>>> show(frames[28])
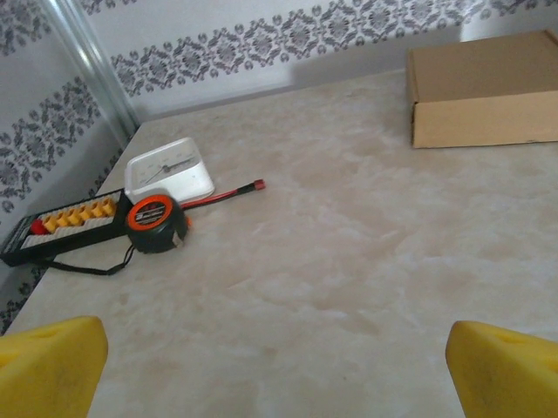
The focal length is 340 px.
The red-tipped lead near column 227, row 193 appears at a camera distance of 36.9 cm.
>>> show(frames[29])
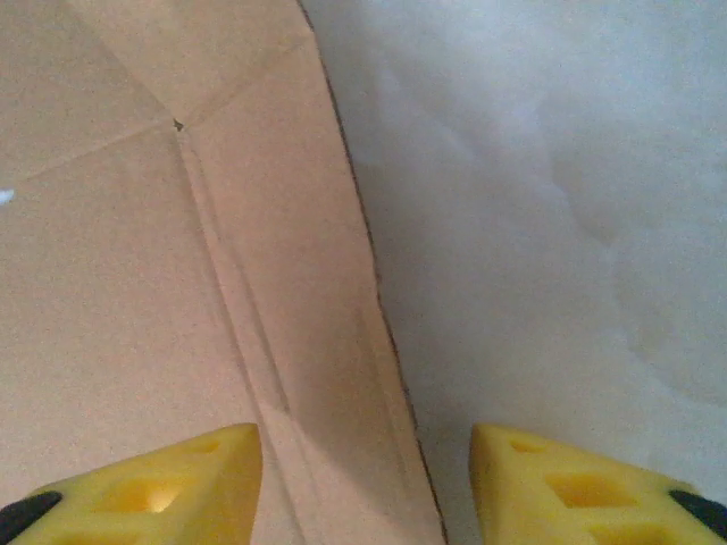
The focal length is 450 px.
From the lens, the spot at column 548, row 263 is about 8.4 cm away.
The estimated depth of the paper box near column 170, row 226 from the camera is 10.7 cm.
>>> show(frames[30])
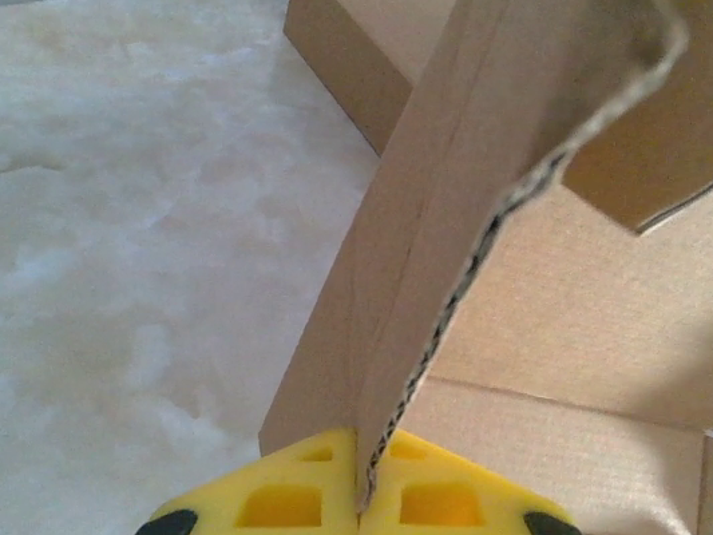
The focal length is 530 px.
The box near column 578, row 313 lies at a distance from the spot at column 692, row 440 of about 10.4 cm.
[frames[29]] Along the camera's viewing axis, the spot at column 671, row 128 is 7.3 cm out.
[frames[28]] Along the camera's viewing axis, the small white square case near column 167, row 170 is 38.2 cm out.
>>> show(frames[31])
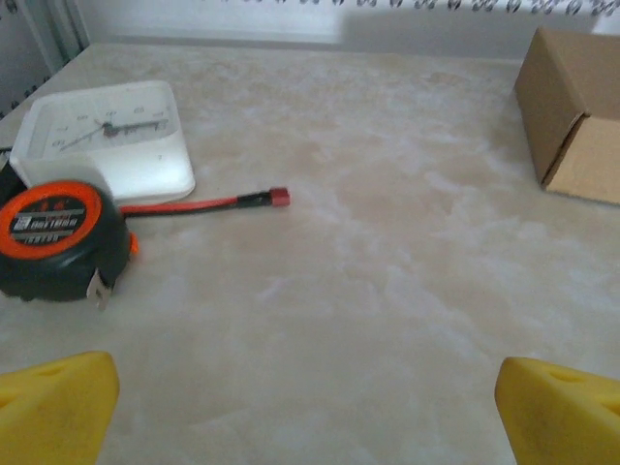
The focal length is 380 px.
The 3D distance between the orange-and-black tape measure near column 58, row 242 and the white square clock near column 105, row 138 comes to 8.5 cm.
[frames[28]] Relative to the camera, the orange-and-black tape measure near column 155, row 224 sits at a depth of 31.0 cm.
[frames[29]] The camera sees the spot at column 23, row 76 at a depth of 10.9 cm.
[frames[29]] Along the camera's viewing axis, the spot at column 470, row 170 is 8.4 cm out.
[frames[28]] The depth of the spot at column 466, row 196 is 29.8 cm.
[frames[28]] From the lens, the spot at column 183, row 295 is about 28.9 cm away.
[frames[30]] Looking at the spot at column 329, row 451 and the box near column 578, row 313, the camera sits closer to the spot at column 329, row 451.
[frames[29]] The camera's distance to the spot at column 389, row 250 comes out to 9.2 cm.
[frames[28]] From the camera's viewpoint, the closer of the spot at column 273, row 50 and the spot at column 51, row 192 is the spot at column 51, row 192.
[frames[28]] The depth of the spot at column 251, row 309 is 26.3 cm.
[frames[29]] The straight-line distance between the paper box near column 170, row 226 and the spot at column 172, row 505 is 6.6 cm.
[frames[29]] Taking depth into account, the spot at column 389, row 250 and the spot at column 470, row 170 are 2.2 cm apart.
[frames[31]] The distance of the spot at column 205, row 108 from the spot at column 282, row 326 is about 21.3 cm.
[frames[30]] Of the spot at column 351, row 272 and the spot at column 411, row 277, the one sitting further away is the spot at column 351, row 272.
